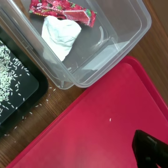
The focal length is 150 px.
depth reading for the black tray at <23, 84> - 28 centimetres
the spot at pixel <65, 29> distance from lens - 28 centimetres
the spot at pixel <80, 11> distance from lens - 31 centimetres
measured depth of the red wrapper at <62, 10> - 30 centimetres
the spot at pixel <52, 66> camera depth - 29 centimetres
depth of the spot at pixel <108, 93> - 37 centimetres
